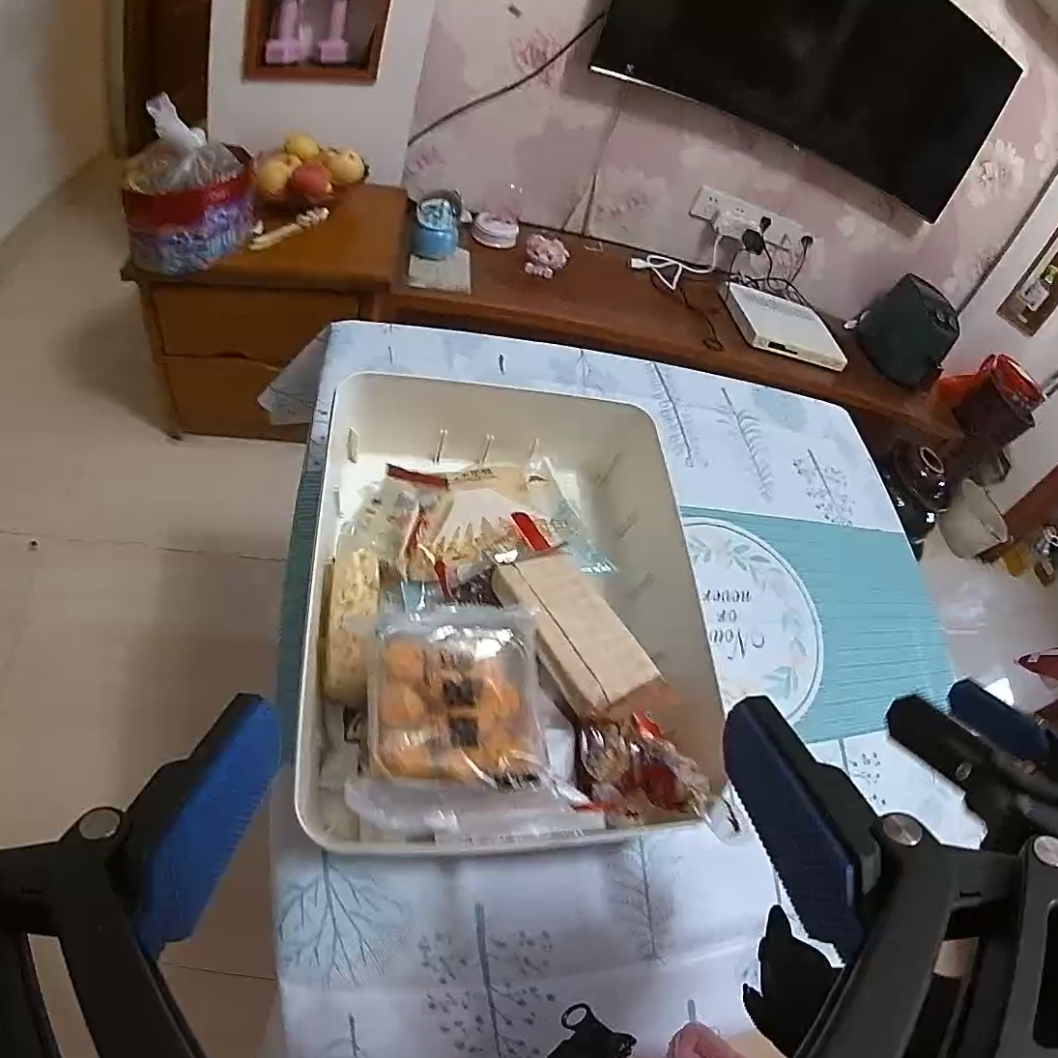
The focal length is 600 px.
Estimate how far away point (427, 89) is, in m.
1.028
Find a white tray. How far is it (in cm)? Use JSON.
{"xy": [603, 446], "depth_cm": 48.0}
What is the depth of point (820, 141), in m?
1.034
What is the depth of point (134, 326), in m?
1.372
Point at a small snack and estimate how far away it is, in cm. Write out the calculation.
Pixel: (452, 672)
Edges: (370, 698), (531, 695)
Size in the image = sqrt((531 - 370)^2 + (698 - 695)^2) = 161 px
Actual size: about 7.9 cm
Depth = focal length * actual size / size in the image = 600 * 7.9 / 161 = 29.4 cm
